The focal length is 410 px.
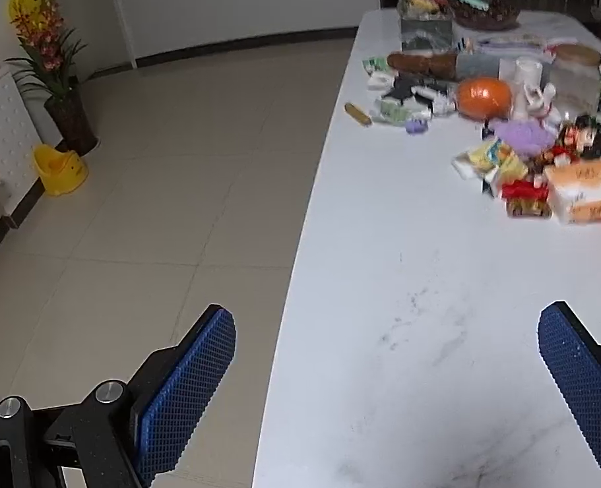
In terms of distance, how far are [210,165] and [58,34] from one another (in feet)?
4.722

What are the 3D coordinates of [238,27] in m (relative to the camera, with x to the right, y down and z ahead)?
(-0.620, -1.846, 3.157)

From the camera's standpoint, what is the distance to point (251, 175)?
195.7 cm

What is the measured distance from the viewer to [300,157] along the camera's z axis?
78.00 inches

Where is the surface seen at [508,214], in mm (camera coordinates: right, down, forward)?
(294, -38, 521)

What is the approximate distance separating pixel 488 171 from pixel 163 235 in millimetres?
1522

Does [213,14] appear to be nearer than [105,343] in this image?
No

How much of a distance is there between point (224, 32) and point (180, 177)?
1.879m

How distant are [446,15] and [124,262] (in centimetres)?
158.7

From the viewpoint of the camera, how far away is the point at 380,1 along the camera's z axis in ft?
9.206

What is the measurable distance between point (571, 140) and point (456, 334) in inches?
16.53

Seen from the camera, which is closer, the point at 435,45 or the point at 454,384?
the point at 454,384

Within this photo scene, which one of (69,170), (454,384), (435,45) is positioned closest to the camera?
(454,384)

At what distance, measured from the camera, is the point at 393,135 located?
70.3cm

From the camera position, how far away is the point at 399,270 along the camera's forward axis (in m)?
0.501

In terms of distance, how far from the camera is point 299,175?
188.9 cm

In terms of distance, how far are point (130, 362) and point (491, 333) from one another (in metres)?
1.310

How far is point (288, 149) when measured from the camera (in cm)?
204.9

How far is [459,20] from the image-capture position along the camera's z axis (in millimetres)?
1049

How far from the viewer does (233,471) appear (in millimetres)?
1030

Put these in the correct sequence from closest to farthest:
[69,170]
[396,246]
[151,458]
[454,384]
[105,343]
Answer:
[151,458] < [454,384] < [396,246] < [105,343] < [69,170]

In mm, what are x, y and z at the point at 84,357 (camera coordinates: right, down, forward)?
(-868, 456, 1395)
